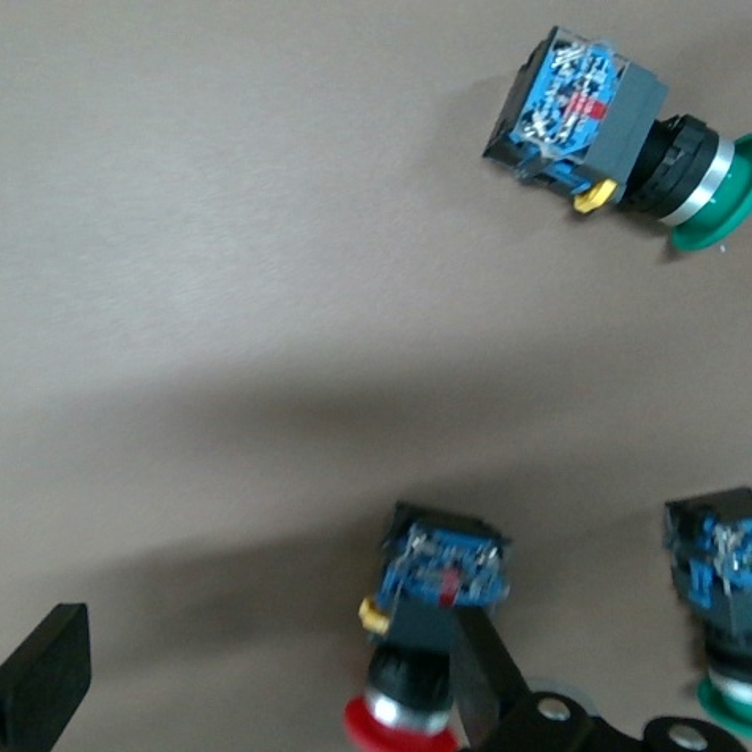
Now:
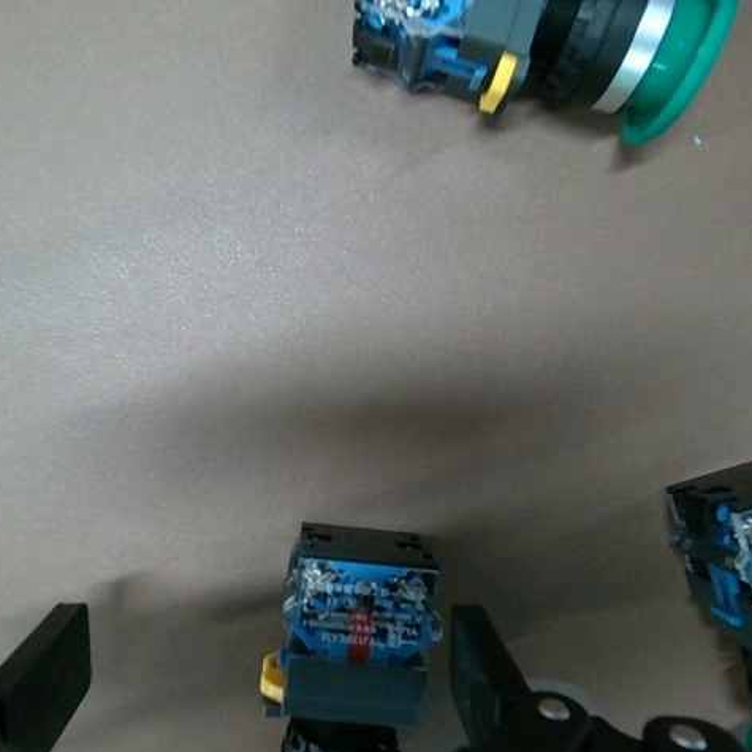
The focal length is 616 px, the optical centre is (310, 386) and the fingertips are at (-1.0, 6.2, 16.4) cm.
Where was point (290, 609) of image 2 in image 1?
[399, 566]
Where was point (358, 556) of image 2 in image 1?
[452, 530]
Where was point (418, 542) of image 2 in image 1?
[485, 523]
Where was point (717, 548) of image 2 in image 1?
[700, 550]
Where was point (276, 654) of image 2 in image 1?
[374, 598]
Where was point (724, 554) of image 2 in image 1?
[705, 555]
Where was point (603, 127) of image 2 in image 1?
[659, 230]
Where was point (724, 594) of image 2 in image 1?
[699, 584]
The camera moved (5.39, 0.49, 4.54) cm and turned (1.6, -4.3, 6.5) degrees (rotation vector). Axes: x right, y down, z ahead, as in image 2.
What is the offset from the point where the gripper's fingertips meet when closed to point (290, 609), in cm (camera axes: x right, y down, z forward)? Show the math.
Match in image 1: (399, 566)
Lens distortion: small
With the camera's turn undone = (399, 566) rotated by (-1.6, 4.3, -6.5) degrees = (469, 573)
Shift in x = 469 - 290 = 179 px
Pixels from centre = 469 - 310 = 159 px
Depth = (focal length * move right - pixels from centre * move ahead) / shift = (616 * 5.39 - 159 * 4.54) / 179 = (3320.24 - 721.86) / 179 = 2598.38 / 179 = 14.5 cm
Right of the camera = (x - centre x) * depth / focal length = (290 - 310) * 14.5 / 616 = -0.5 cm
Down from the camera = (y - centre y) * depth / focal length = (609 - 386) * 14.5 / 616 = 5.2 cm
From the fingertips = (right, down, depth) - fingertips = (-0.5, 5.2, 14.5) - (-1.0, 6.2, 16.4) = (0.5, -1.0, -1.9) cm
Is that point where the fingertips would close? maybe
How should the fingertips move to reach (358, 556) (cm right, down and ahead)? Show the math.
Match in image 1: (452, 530)
Lens distortion: small
With the camera's turn undone = (452, 530) rotated by (-1.6, 4.3, -6.5) degrees = (520, 531)
Shift in x = 520 - 358 = 162 px
Pixels from centre = 520 - 310 = 210 px
Depth = (focal length * move right - pixels from centre * move ahead) / shift = (616 * 5.39 - 210 * 4.54) / 162 = (3320.24 - 953.4) / 162 = 2366.84 / 162 = 14.6 cm
Right of the camera = (x - centre x) * depth / focal length = (358 - 310) * 14.6 / 616 = 1.1 cm
Down from the camera = (y - centre y) * depth / focal length = (556 - 386) * 14.6 / 616 = 4.0 cm
From the fingertips = (right, down, depth) - fingertips = (1.1, 4.0, 14.6) - (-1.0, 6.2, 16.4) = (2.1, -2.2, -1.8) cm
Is that point where the fingertips would close? no
